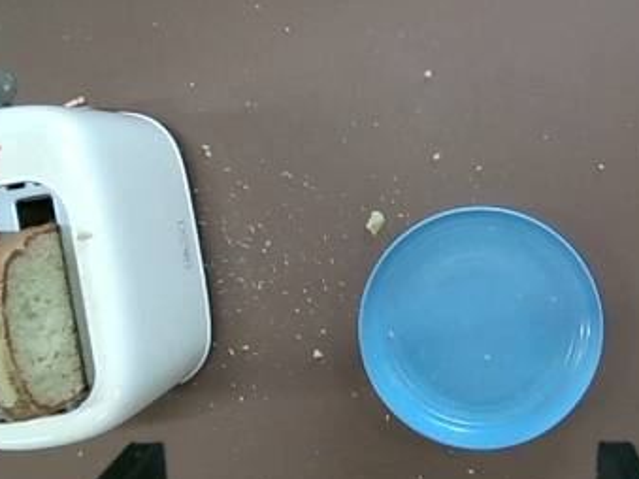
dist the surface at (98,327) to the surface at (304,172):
21.1 centimetres
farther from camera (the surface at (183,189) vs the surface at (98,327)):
the surface at (183,189)
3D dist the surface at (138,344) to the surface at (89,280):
5.5 centimetres
